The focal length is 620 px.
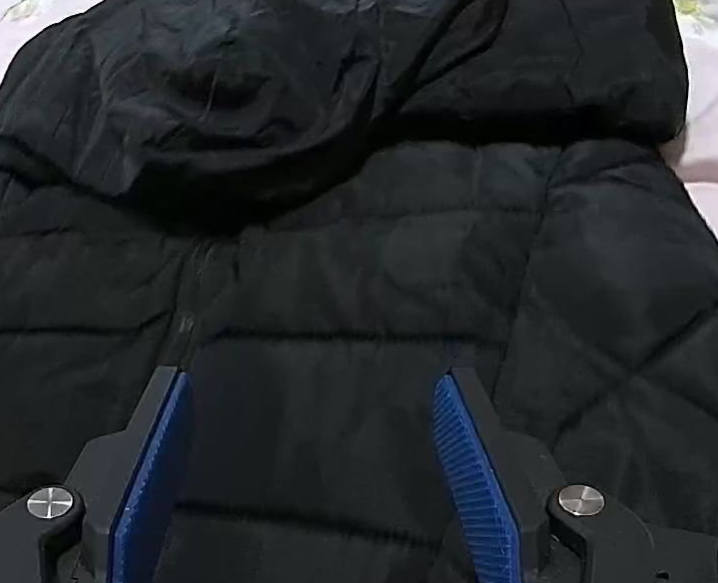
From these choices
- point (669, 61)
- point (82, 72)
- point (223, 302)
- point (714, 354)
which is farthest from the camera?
point (82, 72)

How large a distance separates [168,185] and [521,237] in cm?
17.2

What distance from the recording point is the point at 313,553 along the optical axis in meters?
0.195

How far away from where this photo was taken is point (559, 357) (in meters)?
0.219

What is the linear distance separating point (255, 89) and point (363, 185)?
72mm

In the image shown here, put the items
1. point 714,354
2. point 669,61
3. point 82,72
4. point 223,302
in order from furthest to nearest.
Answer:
point 82,72 > point 669,61 > point 223,302 > point 714,354

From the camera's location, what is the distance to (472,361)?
226 mm

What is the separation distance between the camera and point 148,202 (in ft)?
1.010

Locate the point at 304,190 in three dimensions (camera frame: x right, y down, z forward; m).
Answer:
(-0.026, -0.049, 0.293)

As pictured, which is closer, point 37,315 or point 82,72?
point 37,315

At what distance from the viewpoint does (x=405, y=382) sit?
225 mm

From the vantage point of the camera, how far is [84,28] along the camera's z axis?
362 millimetres

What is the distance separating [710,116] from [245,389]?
303 millimetres

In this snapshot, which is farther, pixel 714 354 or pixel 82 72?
pixel 82 72

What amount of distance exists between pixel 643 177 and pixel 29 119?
357 mm

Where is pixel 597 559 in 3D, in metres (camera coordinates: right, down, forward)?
(0.030, 0.034, 0.069)

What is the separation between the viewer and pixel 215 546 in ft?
0.660

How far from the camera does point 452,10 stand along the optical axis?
0.313 metres

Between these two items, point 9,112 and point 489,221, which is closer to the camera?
point 489,221

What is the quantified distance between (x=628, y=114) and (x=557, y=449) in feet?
0.620

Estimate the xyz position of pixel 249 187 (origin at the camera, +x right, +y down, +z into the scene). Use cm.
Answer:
(-5.2, -5.0, 28.8)

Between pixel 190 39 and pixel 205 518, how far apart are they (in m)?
0.246

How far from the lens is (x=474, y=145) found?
1.009 ft
